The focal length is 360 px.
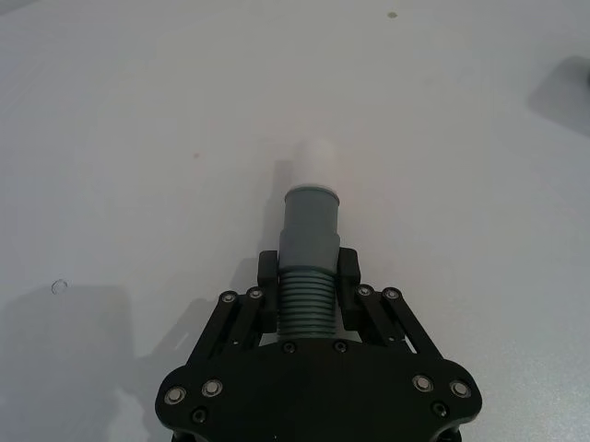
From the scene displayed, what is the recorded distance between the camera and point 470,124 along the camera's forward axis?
19.1 centimetres

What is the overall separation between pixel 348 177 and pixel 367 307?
0.07 m

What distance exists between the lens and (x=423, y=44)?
8.31 inches

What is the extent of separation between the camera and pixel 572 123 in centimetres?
19.5

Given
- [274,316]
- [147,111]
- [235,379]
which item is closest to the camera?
[235,379]

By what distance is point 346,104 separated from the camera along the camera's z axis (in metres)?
0.20

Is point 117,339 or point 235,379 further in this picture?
point 117,339

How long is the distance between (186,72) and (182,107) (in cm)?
2.7

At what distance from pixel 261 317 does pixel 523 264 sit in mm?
118

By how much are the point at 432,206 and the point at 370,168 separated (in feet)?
0.11

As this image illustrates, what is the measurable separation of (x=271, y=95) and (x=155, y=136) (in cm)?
7.0

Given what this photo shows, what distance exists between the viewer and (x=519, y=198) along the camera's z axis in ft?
0.57

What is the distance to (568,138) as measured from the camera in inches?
7.50

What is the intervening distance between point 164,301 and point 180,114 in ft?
0.35

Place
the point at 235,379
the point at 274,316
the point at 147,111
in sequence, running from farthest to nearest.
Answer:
the point at 147,111
the point at 274,316
the point at 235,379

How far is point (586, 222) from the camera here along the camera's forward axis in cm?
17.1

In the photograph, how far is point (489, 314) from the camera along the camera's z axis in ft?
0.49

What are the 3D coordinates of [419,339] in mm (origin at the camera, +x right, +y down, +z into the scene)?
(42, 39, 120)

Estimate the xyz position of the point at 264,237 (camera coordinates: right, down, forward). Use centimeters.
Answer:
(-1.5, 0.7, 18.0)

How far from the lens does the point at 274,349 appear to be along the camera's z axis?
0.343 feet

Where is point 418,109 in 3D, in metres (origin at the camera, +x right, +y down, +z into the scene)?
(0.067, -0.061, 0.194)

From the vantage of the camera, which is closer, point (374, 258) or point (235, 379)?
point (235, 379)

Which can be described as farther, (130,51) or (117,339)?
(130,51)
